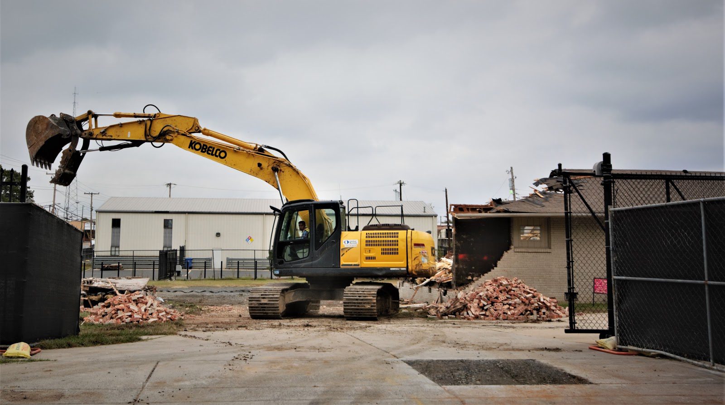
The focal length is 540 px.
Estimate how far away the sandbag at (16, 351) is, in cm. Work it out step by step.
Edge pixels: (2, 354), (31, 355)
Physical size ≈ 35.2 cm
Size in the image = √((31 − 2)² + (355 − 354)²) = 29 px
Distance = focal length × physical size ÷ size in the image = 540 × 35.2 ÷ 29 = 655.4 cm
